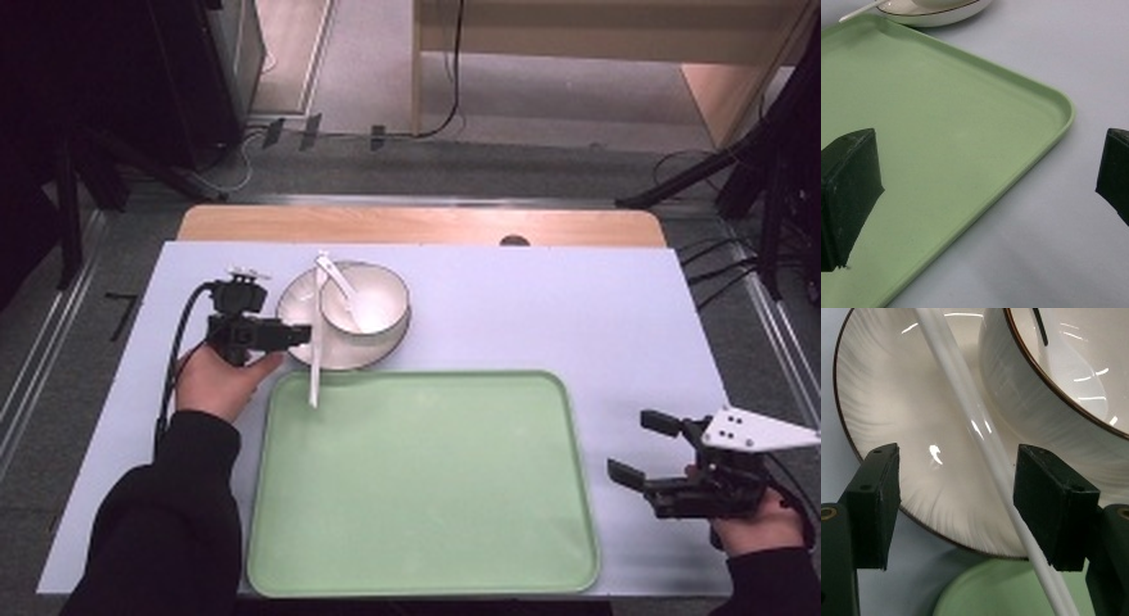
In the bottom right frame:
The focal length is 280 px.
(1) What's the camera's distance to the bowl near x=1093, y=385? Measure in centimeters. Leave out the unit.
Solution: 17.9
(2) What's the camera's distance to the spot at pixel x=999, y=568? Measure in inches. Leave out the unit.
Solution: 5.8
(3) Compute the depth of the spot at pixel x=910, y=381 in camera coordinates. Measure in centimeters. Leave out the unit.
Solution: 16.2
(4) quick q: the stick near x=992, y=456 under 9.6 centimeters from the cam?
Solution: no
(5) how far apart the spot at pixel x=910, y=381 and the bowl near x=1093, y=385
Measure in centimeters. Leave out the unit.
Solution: 10.9
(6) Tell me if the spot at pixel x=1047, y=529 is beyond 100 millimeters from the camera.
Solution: no
